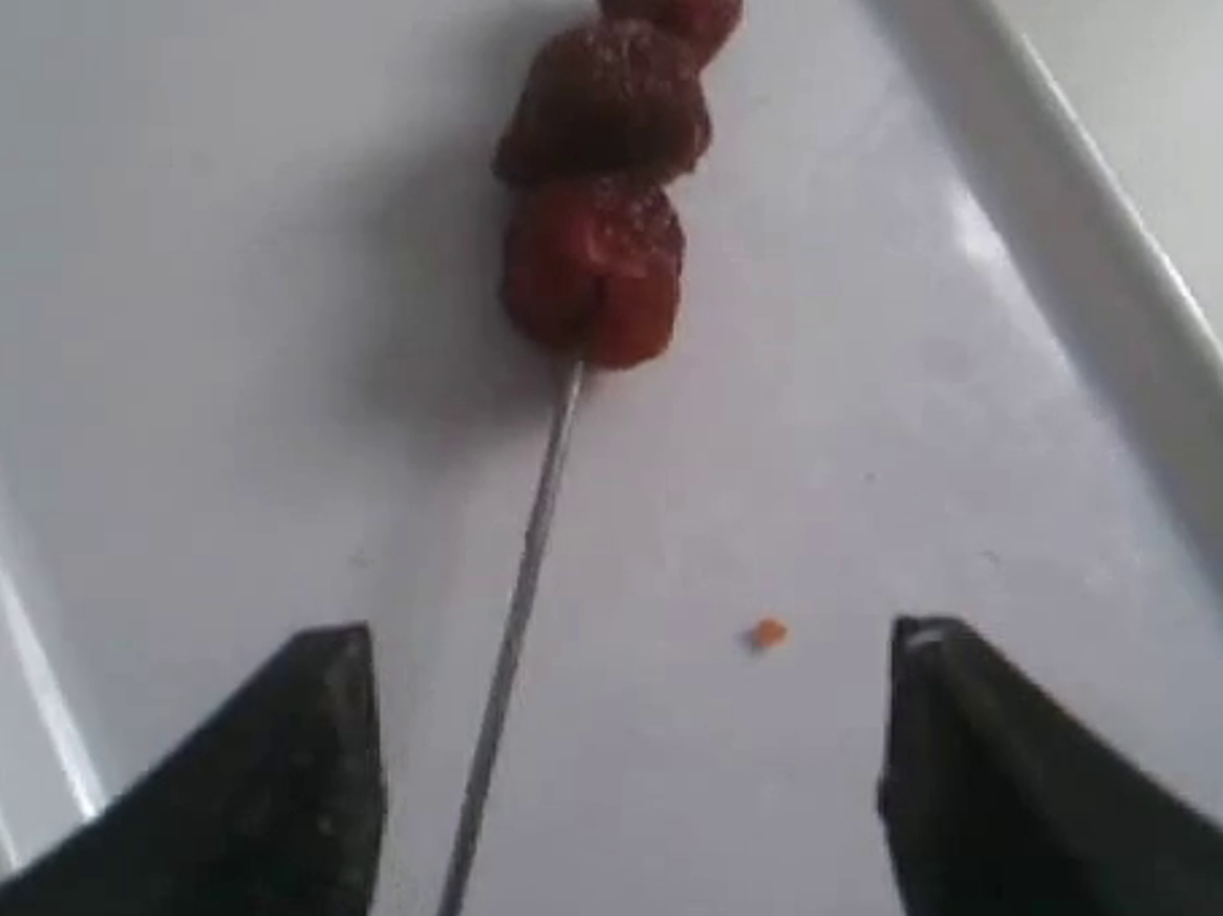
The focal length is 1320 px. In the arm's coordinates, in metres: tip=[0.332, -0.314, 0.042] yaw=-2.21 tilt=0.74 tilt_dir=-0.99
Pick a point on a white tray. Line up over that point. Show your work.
White tray: pixel (141, 68)
Where the gripper would land: (496, 750)
Gap right in the picture ~ -0.053 m
Gap up in the picture ~ 0.094 m
Picture right, in the arm's axes = (cos(yaw), sin(yaw)) = (cos(-2.21), sin(-2.21)) = (-0.597, -0.803)
Picture up, in the arm's axes = (-sin(yaw), cos(yaw)) = (0.803, -0.597)
Move = gap right * picture right + gap up * picture up = -0.053 * (-0.597, -0.803) + 0.094 * (0.803, -0.597) = (0.107, -0.014) m
New position = tip + move = (0.332, -0.314) + (0.107, -0.014) = (0.439, -0.328) m
Length of the move = sqrt(0.107**2 + (-0.014)**2) = 0.108 m
Lined up already (within 0.02 m)? 0.108 >= 0.02, so no
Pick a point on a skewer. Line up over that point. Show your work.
Skewer: pixel (451, 903)
Where the gripper would land: (496, 750)
Gap right in the picture ~ -0.005 m
Gap up in the picture ~ -0.017 m
Picture right, in the arm's axes = (cos(yaw), sin(yaw)) = (cos(-2.21), sin(-2.21)) = (-0.597, -0.803)
Picture up, in the arm's axes = (-sin(yaw), cos(yaw)) = (0.803, -0.597)
Move = gap right * picture right + gap up * picture up = -0.005 * (-0.597, -0.803) + (-0.017) * (0.803, -0.597) = (-0.011, 0.014) m
New position = tip + move = (0.332, -0.314) + (-0.011, 0.014) = (0.321, -0.300) m
Length of the move = sqrt((-0.011)**2 + 0.014**2) = 0.018 m
Lined up already (within 0.02 m)? 0.018 < 0.02, so yes
